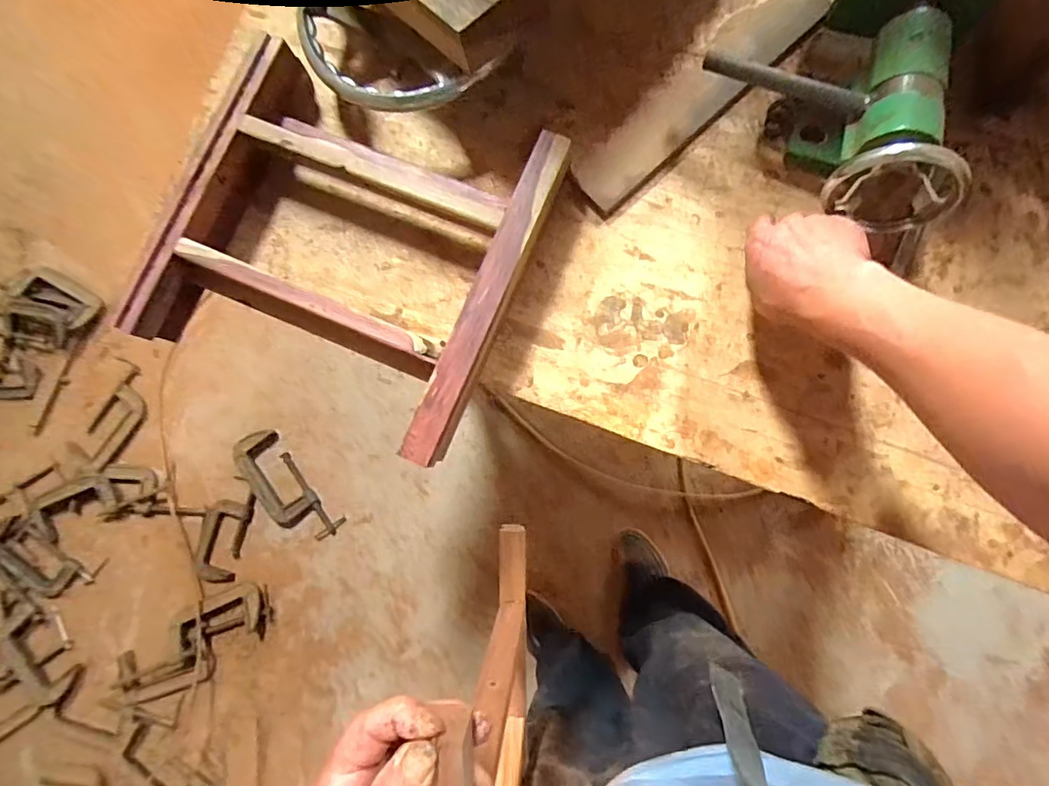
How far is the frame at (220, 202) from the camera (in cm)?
51.5
